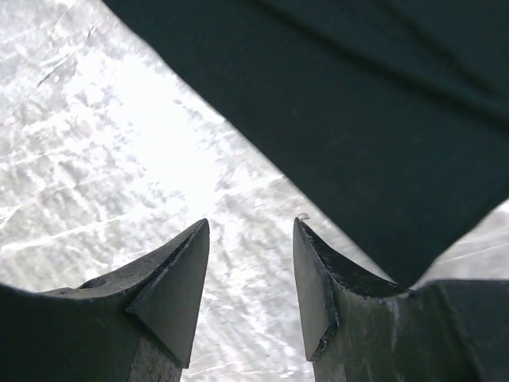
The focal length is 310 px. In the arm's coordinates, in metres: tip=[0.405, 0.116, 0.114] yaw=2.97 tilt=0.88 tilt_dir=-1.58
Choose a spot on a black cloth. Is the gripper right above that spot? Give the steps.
Black cloth: at (374, 99)
Where the gripper would land: (280, 210)
Error right in the picture ≈ 0.070 m
Error up in the picture ≈ 0.082 m
Picture right, in the arm's axes = (cos(yaw), sin(yaw)) = (cos(2.97), sin(2.97)) = (-0.985, 0.171)
Picture up, in the arm's axes = (-sin(yaw), cos(yaw)) = (-0.171, -0.985)
Move = error right × picture right + error up × picture up = 0.070 × (-0.985, 0.171) + 0.082 × (-0.171, -0.985) = (-0.083, -0.069) m
Target = tip + move = (0.405, 0.116) + (-0.083, -0.069) = (0.322, 0.047) m
Length of the move = √((-0.083)² + (-0.069)²) = 0.108 m
Lined up (within 0.02 m)? 0.108 ≥ 0.02, so no
